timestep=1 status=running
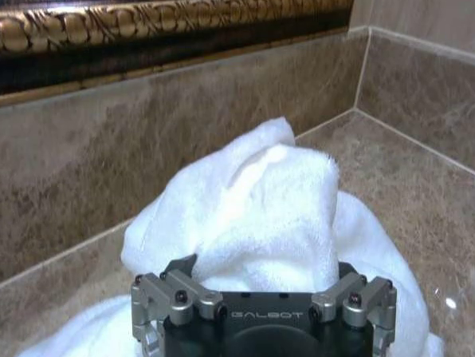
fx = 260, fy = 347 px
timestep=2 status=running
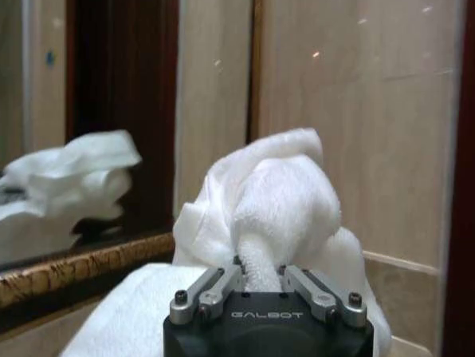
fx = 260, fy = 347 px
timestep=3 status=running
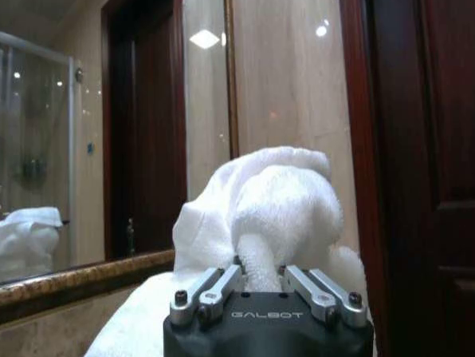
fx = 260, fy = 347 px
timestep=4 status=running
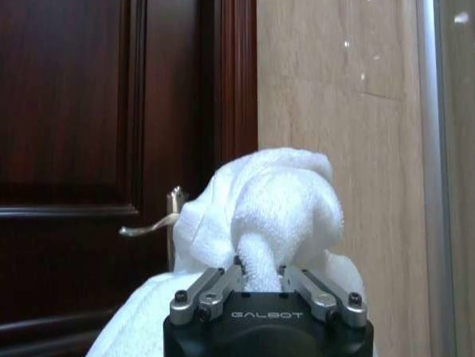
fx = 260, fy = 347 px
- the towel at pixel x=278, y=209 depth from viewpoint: 17.6 cm
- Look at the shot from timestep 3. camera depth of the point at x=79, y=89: 186.4 cm
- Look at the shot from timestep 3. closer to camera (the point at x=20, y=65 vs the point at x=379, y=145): the point at x=379, y=145
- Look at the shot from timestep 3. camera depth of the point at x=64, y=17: 208.9 cm
